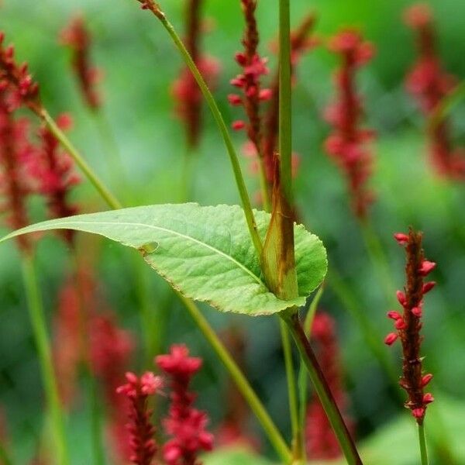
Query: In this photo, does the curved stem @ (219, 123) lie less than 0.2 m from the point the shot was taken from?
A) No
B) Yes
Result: A)
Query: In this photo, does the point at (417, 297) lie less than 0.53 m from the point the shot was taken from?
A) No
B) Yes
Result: B)
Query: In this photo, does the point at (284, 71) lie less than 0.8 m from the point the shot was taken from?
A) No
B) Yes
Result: B)
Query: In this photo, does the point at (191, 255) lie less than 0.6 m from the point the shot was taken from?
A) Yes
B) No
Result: A)
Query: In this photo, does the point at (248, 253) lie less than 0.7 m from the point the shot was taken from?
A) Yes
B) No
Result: A)
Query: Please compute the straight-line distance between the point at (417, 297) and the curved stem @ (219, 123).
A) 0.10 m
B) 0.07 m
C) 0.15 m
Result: B)
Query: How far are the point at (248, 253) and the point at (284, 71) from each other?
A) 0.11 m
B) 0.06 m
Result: B)
